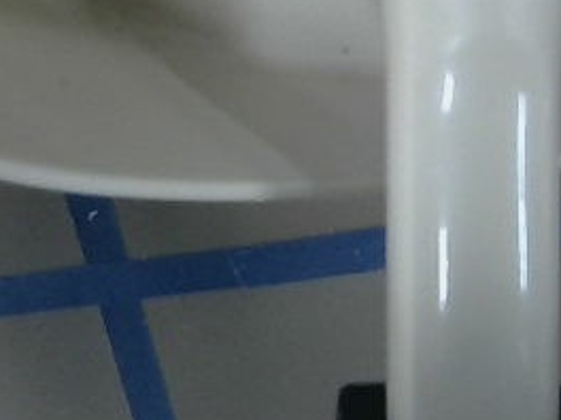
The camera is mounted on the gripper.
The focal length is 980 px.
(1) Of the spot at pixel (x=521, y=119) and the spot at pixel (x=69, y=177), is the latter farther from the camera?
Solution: Yes
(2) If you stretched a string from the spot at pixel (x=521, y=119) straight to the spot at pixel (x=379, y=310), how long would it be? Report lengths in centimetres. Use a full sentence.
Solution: The straight-line distance between the spot at pixel (x=521, y=119) and the spot at pixel (x=379, y=310) is 10.8 centimetres.
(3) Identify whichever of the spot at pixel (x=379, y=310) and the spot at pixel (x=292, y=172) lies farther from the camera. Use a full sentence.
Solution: Between the spot at pixel (x=379, y=310) and the spot at pixel (x=292, y=172), the greater distance from the camera belongs to the spot at pixel (x=379, y=310).
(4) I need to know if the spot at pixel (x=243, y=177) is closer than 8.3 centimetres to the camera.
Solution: No
